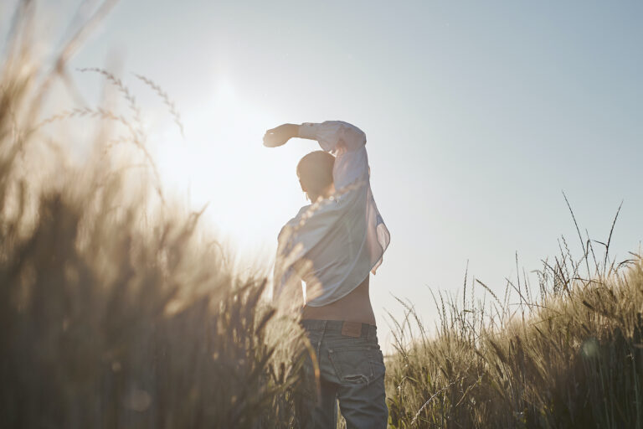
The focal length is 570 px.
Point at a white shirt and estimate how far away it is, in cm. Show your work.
Location: (334, 224)
Edge pixels: (319, 305), (352, 126)
Size in pixels = √((352 − 319)² + (305 − 126)²) = 182 px
Physical size ≈ 79.4 cm
Depth = focal length × physical size ÷ size in pixels = 570 × 79.4 ÷ 182 = 248.7 cm
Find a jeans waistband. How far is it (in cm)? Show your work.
Location: (340, 327)
Edge pixels: (300, 323), (377, 330)
Size in pixels = √((377 − 300)² + (330 − 323)²) = 77 px
Physical size ≈ 32.5 cm
Depth = focal length × physical size ÷ size in pixels = 570 × 32.5 ÷ 77 = 240.6 cm
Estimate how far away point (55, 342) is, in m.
1.194
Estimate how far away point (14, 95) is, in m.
1.262
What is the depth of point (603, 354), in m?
2.520
